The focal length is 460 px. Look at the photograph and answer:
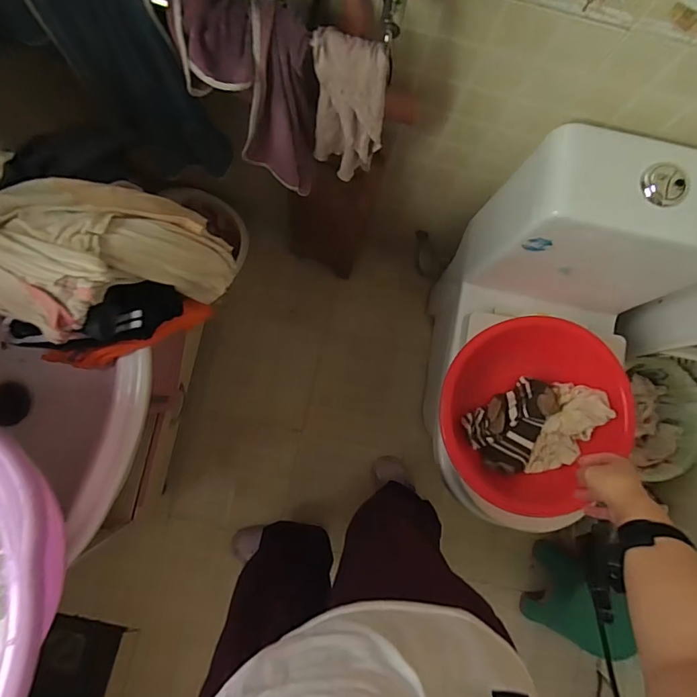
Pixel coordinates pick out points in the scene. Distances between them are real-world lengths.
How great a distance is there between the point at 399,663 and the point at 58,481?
2.203 feet

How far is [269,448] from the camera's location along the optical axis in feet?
4.161

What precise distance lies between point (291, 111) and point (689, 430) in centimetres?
112.4

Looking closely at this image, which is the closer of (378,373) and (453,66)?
(453,66)

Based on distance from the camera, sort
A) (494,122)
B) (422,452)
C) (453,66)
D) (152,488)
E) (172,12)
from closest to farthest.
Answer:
(172,12) → (453,66) → (494,122) → (152,488) → (422,452)

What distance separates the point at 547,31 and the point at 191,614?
55.36 inches

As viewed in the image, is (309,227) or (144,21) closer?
(144,21)

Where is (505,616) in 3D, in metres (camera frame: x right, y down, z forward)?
(0.406, 0.692, 1.202)

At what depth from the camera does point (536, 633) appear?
45.71 inches

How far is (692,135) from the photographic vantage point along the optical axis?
0.681 metres

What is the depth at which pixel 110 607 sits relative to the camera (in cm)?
116.0

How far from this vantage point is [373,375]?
125.1 cm

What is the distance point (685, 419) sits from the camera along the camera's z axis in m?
1.122

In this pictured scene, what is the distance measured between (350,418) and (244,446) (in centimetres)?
29.9

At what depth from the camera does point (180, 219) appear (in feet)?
1.769

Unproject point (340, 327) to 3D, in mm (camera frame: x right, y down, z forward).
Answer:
(-23, -58, 1267)

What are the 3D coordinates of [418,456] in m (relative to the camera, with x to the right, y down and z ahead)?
(0.190, 0.294, 1.259)

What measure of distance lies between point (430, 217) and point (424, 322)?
28.2 centimetres

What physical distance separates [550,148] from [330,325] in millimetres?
719

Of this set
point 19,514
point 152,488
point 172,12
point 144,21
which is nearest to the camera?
point 19,514

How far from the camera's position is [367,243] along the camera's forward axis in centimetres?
119.0

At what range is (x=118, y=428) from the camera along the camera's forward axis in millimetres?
547
